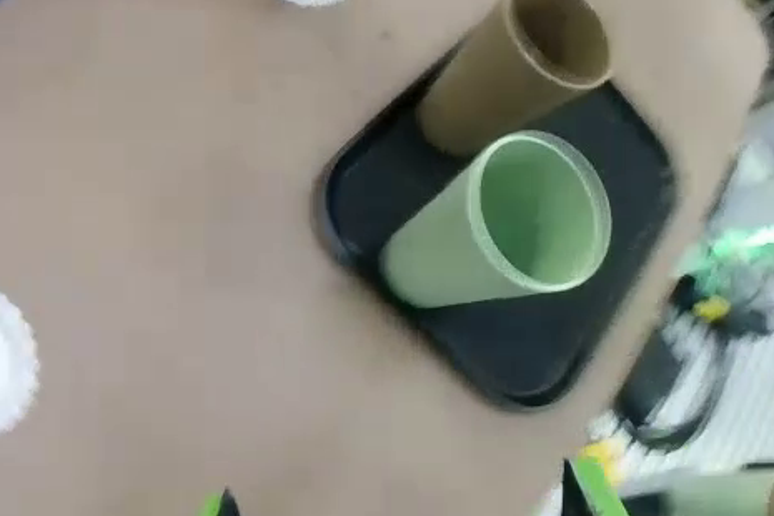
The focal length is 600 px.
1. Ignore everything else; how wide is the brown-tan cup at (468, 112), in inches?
2.8in.
